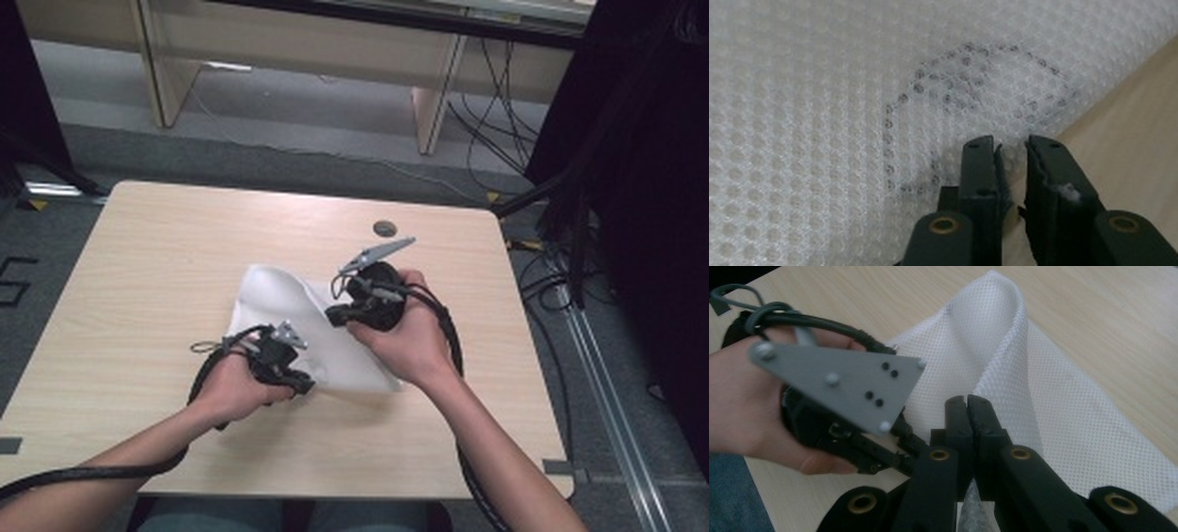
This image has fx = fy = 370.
(1) Let me check the distance from the point at (x=857, y=143) to the point at (x=916, y=263). Measure in m. Roughly is fine.
Solution: 0.05
(2) Need to know the nearer one: the point at (x=977, y=109) or the point at (x=1136, y=180).
Solution: point at (x=977, y=109)
(3) Which lies at the greater depth: the point at (x=857, y=143) or the point at (x=916, y=263)?
Solution: point at (x=857, y=143)
